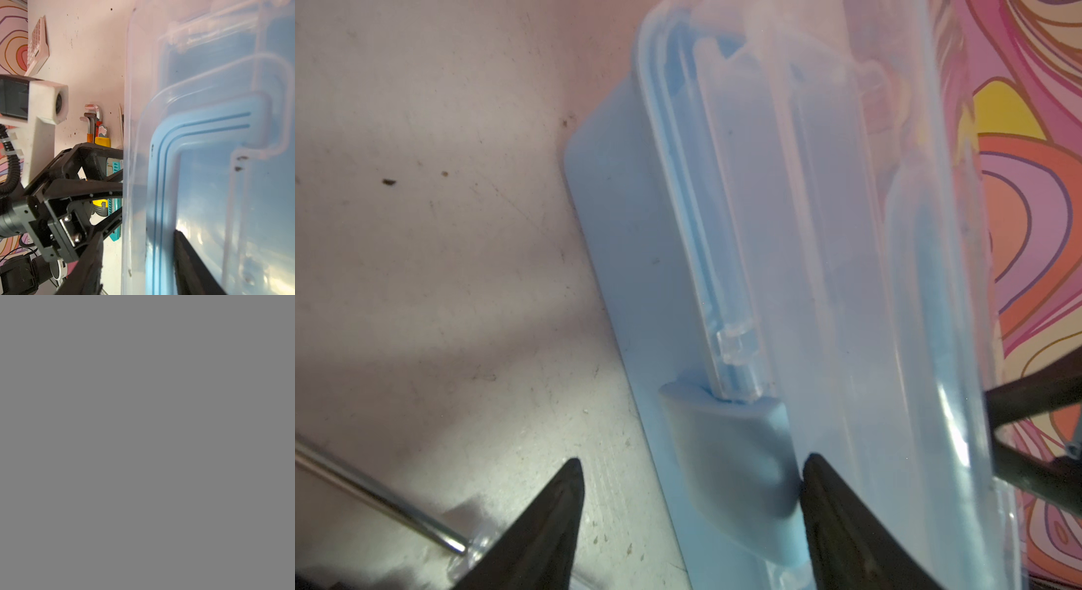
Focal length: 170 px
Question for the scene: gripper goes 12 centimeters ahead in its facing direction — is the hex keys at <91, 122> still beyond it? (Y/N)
Y
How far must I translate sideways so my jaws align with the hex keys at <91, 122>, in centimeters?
8.8 centimeters left
